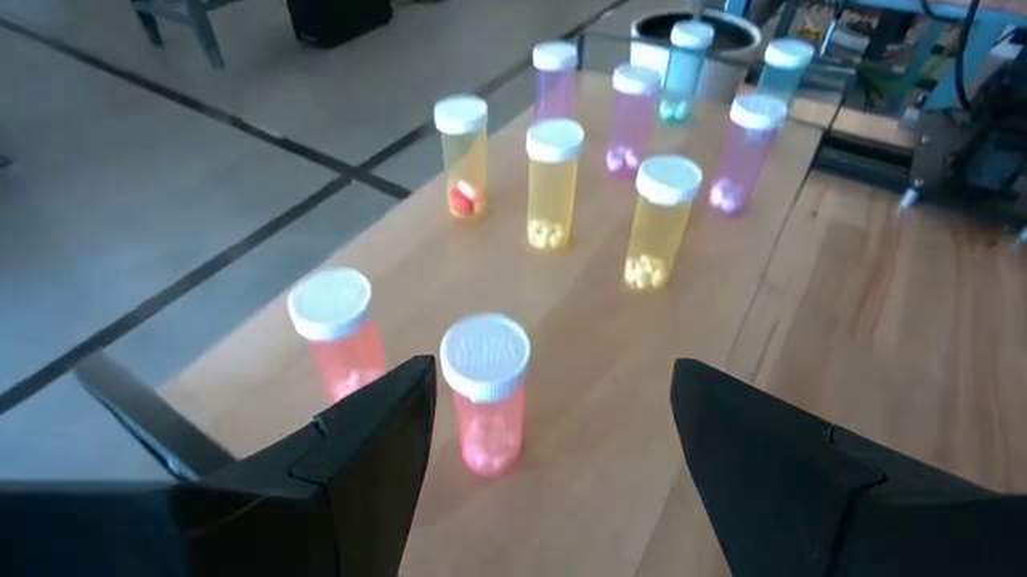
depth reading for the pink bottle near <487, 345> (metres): 0.153
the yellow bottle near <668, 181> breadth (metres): 0.023
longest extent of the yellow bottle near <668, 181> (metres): 0.065
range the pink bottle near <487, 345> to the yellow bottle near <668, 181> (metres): 0.115
